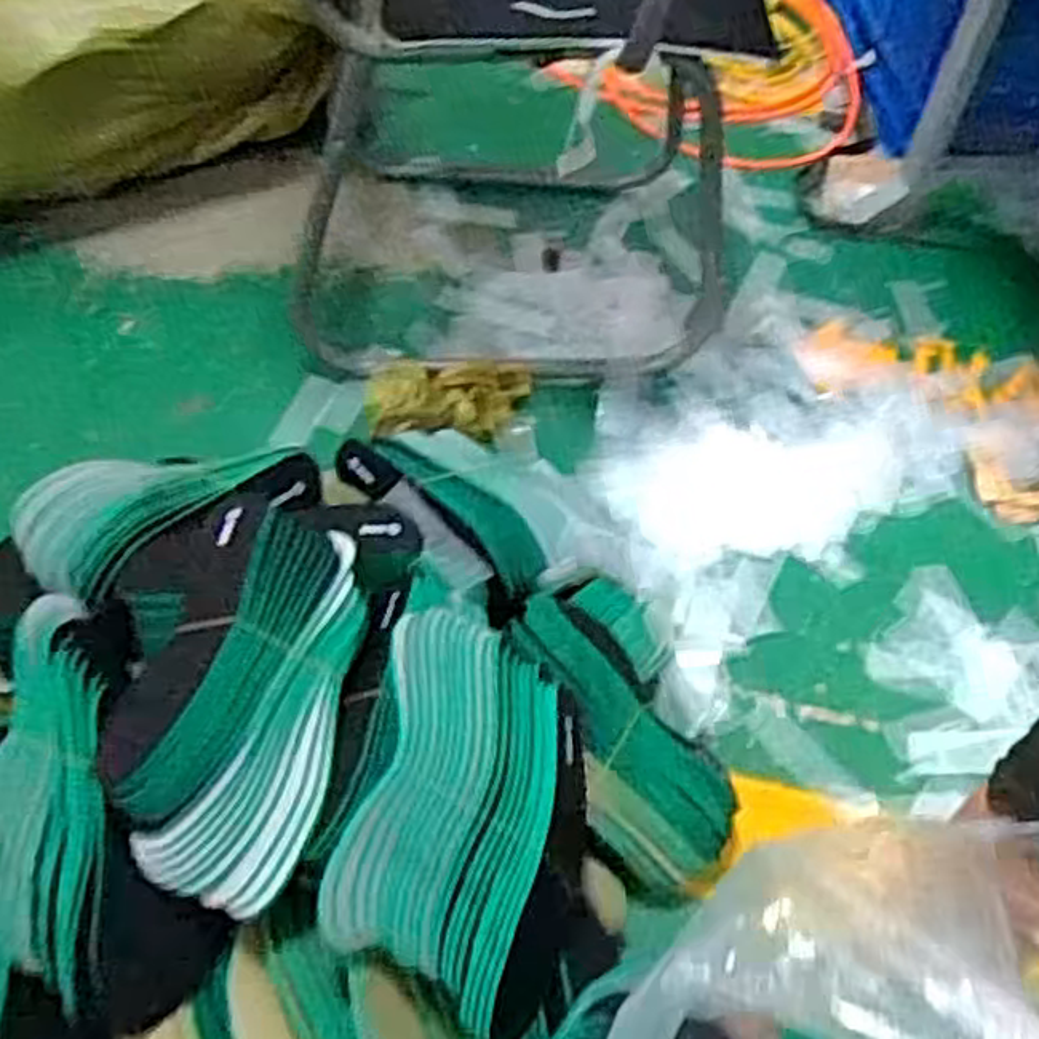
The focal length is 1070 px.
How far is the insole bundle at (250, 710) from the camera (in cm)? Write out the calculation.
Edge pixels: (259, 501), (173, 893)
Physical span ≈ 30.1 cm
Apparent span = √((259 − 173)² + (893 − 501)²) = 401 px
Depth = focal length × physical span ÷ apparent span = 1070 × 30.1 ÷ 401 = 80.3 cm
